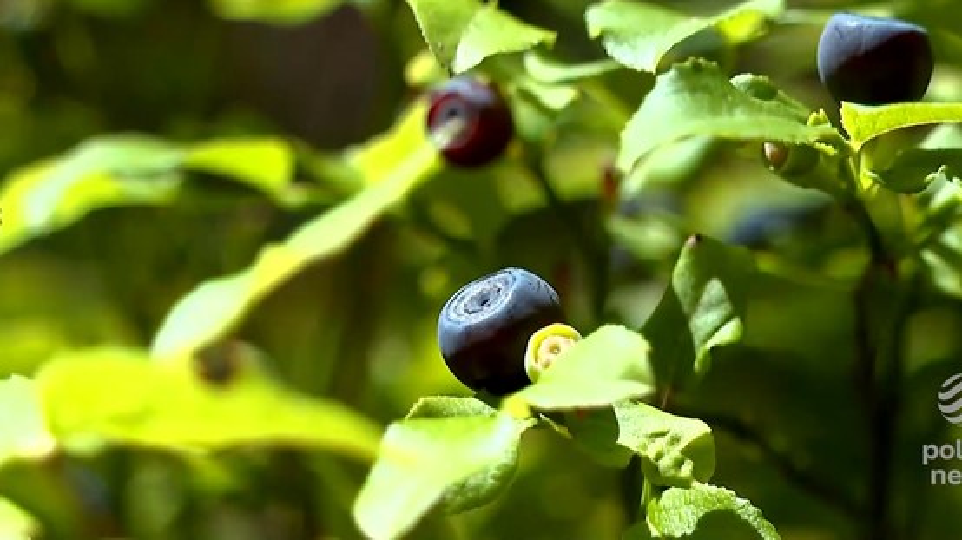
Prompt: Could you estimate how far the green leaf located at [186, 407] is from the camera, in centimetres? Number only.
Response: 11.8

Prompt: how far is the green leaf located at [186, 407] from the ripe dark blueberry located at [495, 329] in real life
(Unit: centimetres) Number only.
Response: 2.2

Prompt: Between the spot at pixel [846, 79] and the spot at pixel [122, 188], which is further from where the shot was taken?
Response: spot at pixel [122, 188]

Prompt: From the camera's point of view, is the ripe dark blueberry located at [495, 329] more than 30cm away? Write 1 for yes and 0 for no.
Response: 0

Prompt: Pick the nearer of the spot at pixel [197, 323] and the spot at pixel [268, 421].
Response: spot at pixel [268, 421]

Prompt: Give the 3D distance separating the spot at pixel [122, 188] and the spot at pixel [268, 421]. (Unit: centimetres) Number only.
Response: 6.2

